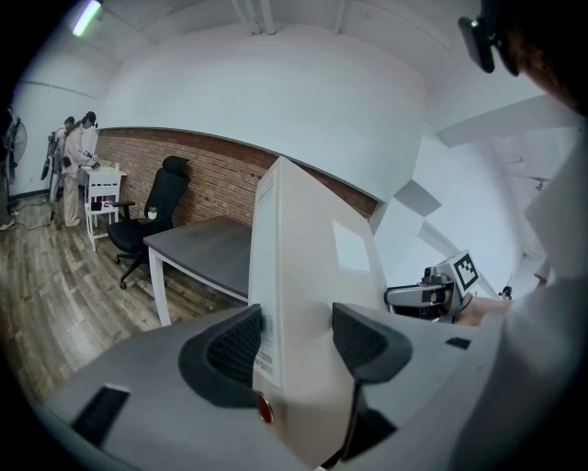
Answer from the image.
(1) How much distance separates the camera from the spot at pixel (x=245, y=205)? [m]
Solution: 1.209 metres.
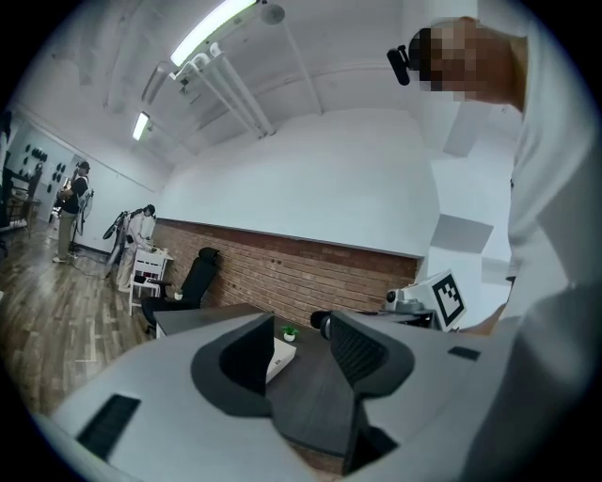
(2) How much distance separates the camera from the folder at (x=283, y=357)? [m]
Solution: 0.488 metres.
